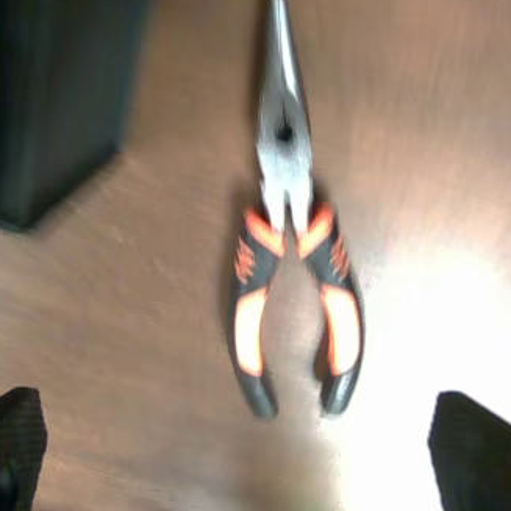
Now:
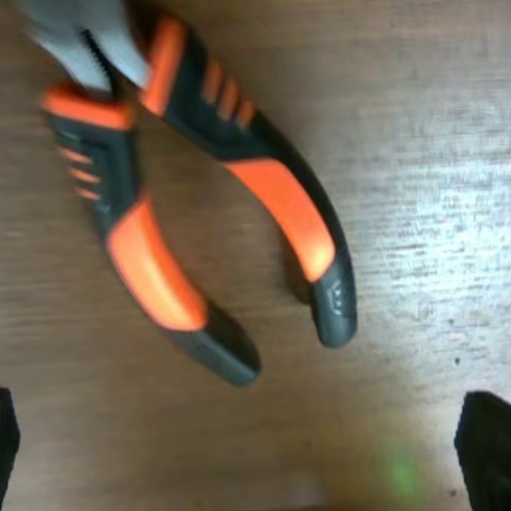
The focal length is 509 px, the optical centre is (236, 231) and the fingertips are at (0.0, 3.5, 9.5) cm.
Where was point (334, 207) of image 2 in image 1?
[366, 336]
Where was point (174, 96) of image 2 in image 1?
[313, 251]
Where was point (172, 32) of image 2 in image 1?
[327, 213]
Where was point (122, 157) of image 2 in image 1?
[268, 265]
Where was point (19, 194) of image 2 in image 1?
[190, 257]
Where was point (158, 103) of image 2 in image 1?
[304, 252]
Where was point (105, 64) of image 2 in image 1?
[286, 216]
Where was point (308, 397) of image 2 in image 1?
[289, 448]
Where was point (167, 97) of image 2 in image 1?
[310, 251]
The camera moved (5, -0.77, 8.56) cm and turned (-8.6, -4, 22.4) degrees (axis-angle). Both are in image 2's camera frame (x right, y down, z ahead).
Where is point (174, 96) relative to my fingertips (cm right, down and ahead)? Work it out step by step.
Same point in image 1: (313, 251)
Lens distortion: small
With the camera's turn undone = (313, 251) rotated by (8.6, 4, -22.4) degrees = (337, 137)
Shift in x = 337 - 174 = 163 px
Pixels from centre = 337 - 236 = 101 px
Depth = (focal length * move right - pixels from centre * move ahead) / shift = (509 * 5 - 101 * 8.56) / 163 = (2545 - 864.56) / 163 = 1680.44 / 163 = 10.3 cm
Right of the camera = (x - centre x) * depth / focal length = (174 - 236) * 10.3 / 509 = -1.3 cm
Down from the camera = (y - centre y) * depth / focal length = (96 - 231) * 10.3 / 509 = -2.7 cm
From the fingertips = (right, down, depth) - fingertips = (-1.3, -2.7, 10.3) - (0.0, 3.5, 9.5) = (-1.3, -6.2, 0.8) cm
If I closed now, would that point be between the fingertips? no
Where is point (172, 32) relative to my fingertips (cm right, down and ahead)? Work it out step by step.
Same point in image 1: (327, 213)
Lens distortion: small
With the camera's turn undone = (327, 213) rotated by (8.6, 4, -22.4) degrees = (336, 95)
Shift in x = 336 - 172 = 164 px
Pixels from centre = 336 - 236 = 100 px
Depth = (focal length * move right - pixels from centre * move ahead) / shift = (509 * 5 - 100 * 8.56) / 164 = (2545 - 856) / 164 = 1689 / 164 = 10.3 cm
Right of the camera = (x - centre x) * depth / focal length = (172 - 236) * 10.3 / 509 = -1.3 cm
Down from the camera = (y - centre y) * depth / focal length = (32 - 231) * 10.3 / 509 = -4.0 cm
From the fingertips = (right, down, depth) - fingertips = (-1.3, -4.0, 10.3) - (0.0, 3.5, 9.5) = (-1.3, -7.5, 0.8) cm
If I closed now, would that point be between the fingertips? no
